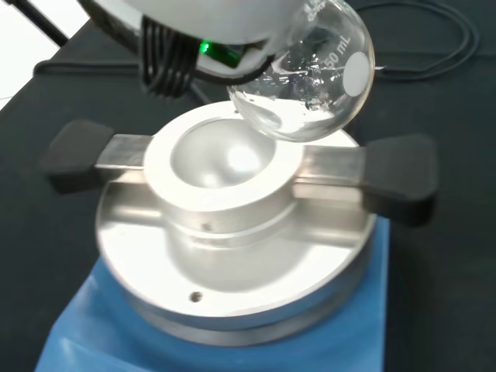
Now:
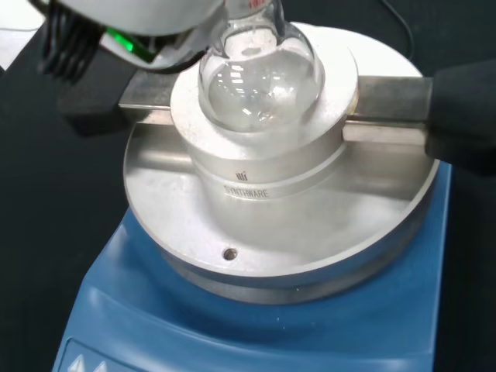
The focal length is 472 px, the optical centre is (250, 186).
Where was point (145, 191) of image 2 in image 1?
[117, 242]
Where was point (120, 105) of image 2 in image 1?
[96, 165]
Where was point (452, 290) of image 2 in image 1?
[396, 335]
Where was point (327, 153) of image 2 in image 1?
[281, 207]
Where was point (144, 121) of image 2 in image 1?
[118, 180]
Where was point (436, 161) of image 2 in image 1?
[373, 215]
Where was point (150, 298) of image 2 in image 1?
[118, 345]
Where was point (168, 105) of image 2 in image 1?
[142, 166]
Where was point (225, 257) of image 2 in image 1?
[191, 300]
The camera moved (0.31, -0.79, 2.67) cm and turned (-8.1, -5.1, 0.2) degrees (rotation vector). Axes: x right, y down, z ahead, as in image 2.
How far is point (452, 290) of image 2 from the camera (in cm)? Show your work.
In image 1: (396, 335)
Lens distortion: small
Corrected for the turn = (396, 335) rotated by (8.1, 5.1, -0.2) degrees = (438, 267)
Disparity in y = 267 − 290 = -23 px
Pixels from centre = 267 − 186 = 81 px
Depth = (focal length × move down − pixels from centre × move ahead) / disparity = (472 × (-0.79) − 81 × 2.67) / (-23) = (-372.88 − 216.27) / (-23) = -589.15 / (-23) = 25.6 cm
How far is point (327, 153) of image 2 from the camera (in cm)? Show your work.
In image 1: (281, 207)
Lens distortion: small
Corrected for the turn = (281, 207) rotated by (8.1, 5.1, -0.2) degrees = (324, 140)
Disparity in y = 140 − 153 = -13 px
Pixels from centre = 140 − 186 = -46 px
Depth = (focal length × move down − pixels from centre × move ahead) / disparity = (472 × (-0.79) − (-46) × 2.67) / (-13) = (-372.88 − (-122.82)) / (-13) = -250.06 / (-13) = 19.2 cm
